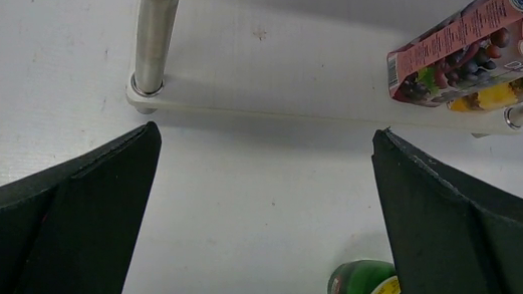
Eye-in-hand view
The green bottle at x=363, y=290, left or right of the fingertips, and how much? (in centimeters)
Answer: 8.3 cm to the right
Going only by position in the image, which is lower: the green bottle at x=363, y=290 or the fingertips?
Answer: the green bottle at x=363, y=290
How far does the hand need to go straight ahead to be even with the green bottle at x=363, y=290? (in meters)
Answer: 0.006 m
